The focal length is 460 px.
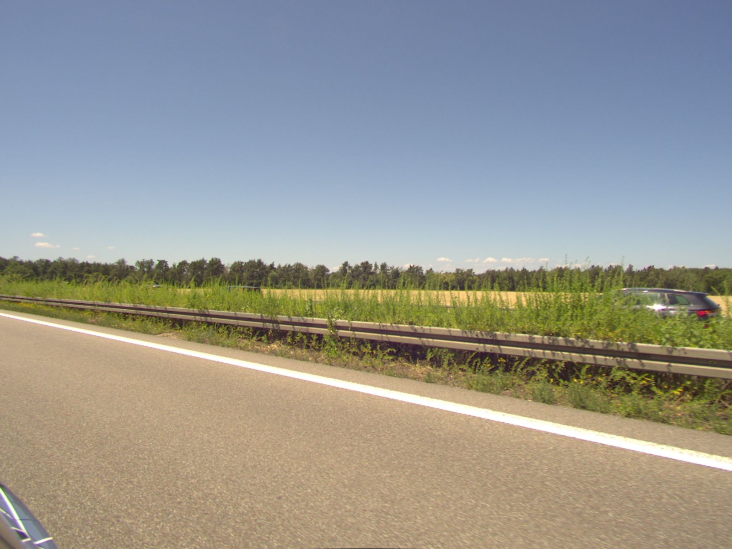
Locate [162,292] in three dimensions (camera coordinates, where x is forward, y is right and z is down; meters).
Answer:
(15.27, -6.79, 0.57)

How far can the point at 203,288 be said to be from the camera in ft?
42.7

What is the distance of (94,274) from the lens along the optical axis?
67.5ft

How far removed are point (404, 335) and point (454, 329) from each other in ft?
3.28

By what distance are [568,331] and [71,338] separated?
11965mm

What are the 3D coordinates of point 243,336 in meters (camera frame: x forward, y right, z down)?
(11.52, -3.09, 1.52)

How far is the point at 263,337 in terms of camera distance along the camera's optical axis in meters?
11.7

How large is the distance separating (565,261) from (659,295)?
1.65 m

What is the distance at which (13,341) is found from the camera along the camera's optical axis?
450 inches

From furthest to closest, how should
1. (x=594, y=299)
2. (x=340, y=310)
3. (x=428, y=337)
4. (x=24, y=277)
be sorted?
(x=24, y=277)
(x=340, y=310)
(x=428, y=337)
(x=594, y=299)

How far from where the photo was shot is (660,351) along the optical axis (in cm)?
517

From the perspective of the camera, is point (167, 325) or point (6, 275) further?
point (6, 275)

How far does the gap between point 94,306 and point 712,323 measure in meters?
17.9

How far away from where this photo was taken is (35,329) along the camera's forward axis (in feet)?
47.0

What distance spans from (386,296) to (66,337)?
8990 mm

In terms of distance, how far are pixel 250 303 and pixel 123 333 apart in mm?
4408

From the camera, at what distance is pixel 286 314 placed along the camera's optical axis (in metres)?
9.38

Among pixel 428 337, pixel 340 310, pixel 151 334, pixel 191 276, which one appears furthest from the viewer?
pixel 191 276

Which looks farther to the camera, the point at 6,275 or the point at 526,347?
the point at 6,275

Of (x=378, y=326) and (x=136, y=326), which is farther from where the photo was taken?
(x=136, y=326)

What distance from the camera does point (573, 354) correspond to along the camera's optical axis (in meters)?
5.73

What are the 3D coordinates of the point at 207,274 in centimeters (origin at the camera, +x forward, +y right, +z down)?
(1249, -434, 0)

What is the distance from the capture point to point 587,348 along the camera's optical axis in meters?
5.68
